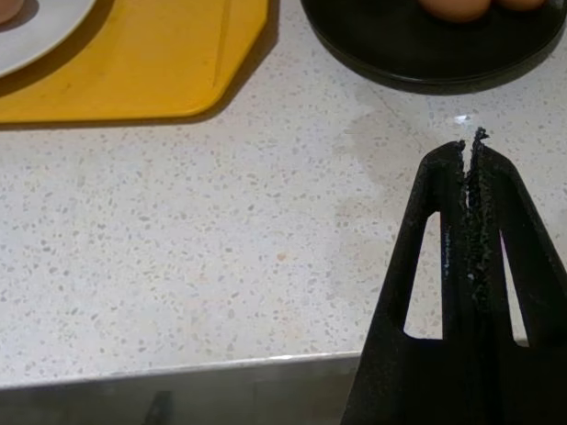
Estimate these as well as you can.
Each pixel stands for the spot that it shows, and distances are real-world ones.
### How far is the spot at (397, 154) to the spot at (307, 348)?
Just about 0.136 m.

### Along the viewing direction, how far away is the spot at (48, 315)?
Around 0.358 m.

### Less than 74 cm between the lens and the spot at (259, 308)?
Yes.

